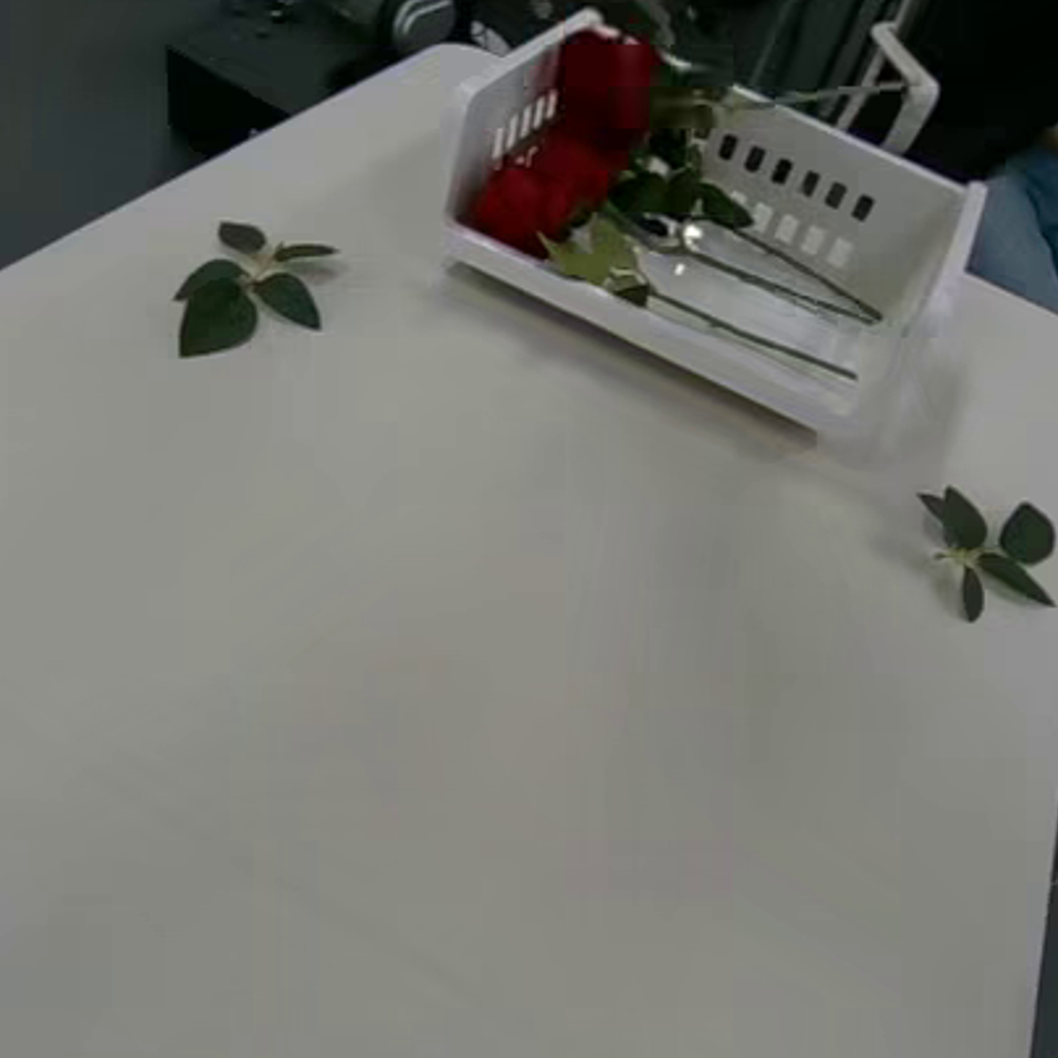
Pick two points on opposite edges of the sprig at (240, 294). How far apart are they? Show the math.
Physical span ≈ 8.9 cm
Edges: (183, 284), (317, 309)
Span in the image = √((317 − 183)² + (309 − 284)²) = 136 px
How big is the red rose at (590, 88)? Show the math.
Physical span ≈ 7.5 cm
Edges: (558, 83), (651, 99)
Span in the image = √((651 − 558)² + (99 − 83)²) = 94 px
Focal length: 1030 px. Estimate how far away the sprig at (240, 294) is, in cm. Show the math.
Depth = focal length × physical span / span in the image = 1030 × 8.9 / 136 = 67.4 cm
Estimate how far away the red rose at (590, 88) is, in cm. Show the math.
Depth = focal length × physical span / span in the image = 1030 × 7.5 / 94 = 82.2 cm
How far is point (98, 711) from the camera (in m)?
0.478
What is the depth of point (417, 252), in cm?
78.4
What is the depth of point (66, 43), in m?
2.452
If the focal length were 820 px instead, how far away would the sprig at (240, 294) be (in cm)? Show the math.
Depth = focal length × physical span / span in the image = 820 × 8.9 / 136 = 53.7 cm
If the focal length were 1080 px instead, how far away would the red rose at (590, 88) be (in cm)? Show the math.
Depth = focal length × physical span / span in the image = 1080 × 7.5 / 94 = 86.2 cm
